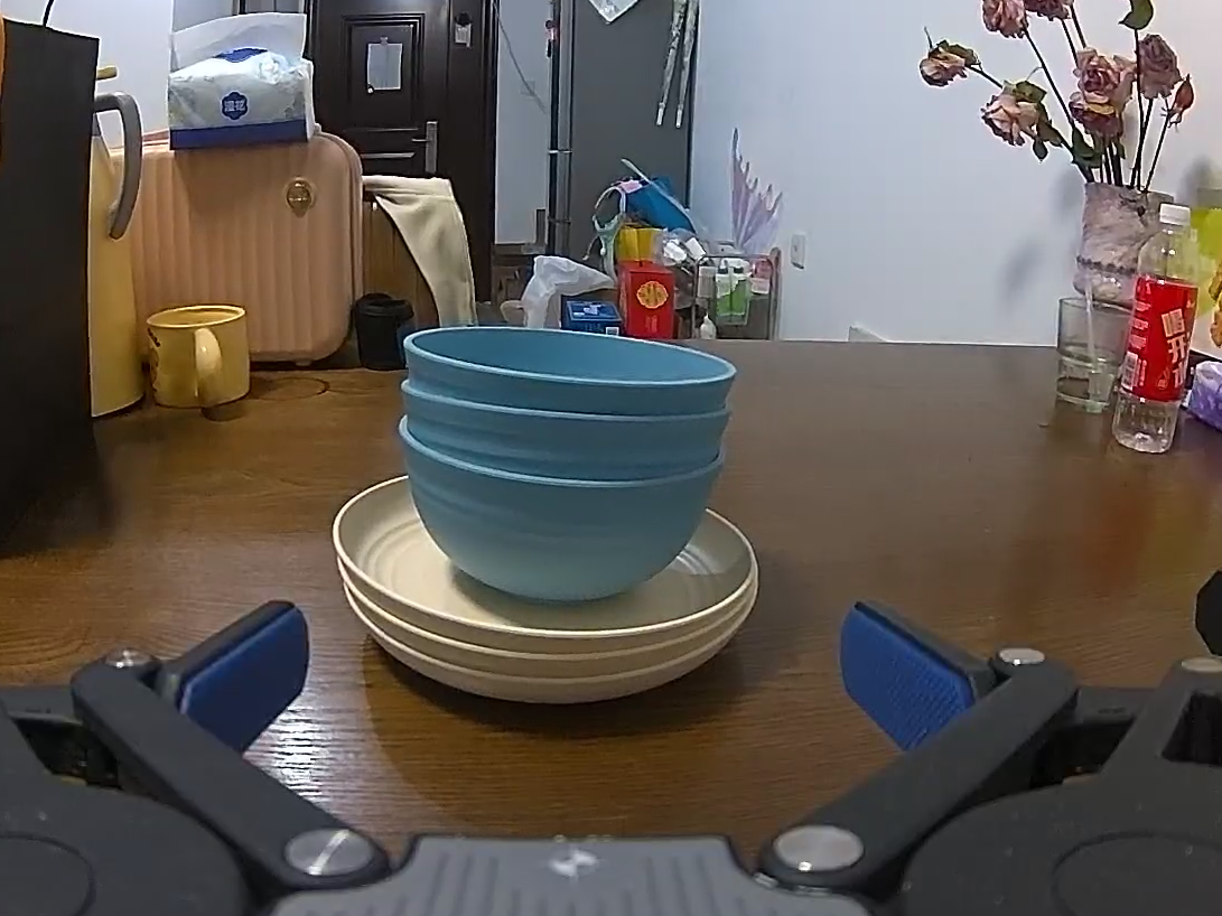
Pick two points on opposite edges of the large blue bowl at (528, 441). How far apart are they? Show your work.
Actual size ≈ 13.2 cm
Opposite edges: (407, 421), (719, 450)
Apparent size = √((719 - 407)² + (450 - 421)²) = 313 px
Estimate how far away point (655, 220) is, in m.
3.030
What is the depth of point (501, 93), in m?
4.950
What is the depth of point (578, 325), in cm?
233.8
